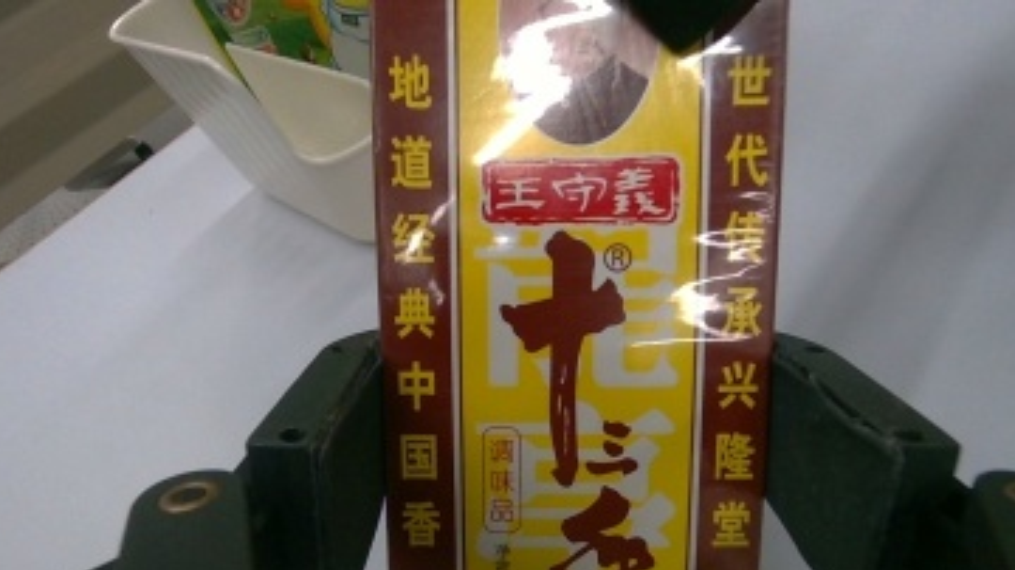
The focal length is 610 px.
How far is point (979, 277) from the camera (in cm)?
17.0
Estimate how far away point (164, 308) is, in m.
0.28
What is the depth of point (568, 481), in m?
0.09
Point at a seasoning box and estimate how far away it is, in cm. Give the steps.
Position in the image: (579, 148)
Edge pixels: (382, 317), (771, 317)
Size in the image = 771 - 382 = 389 px
True size: about 5.4 cm
Distance from the camera = focal length * true size / size in the image = 610 * 5.4 / 389 = 8.5 cm
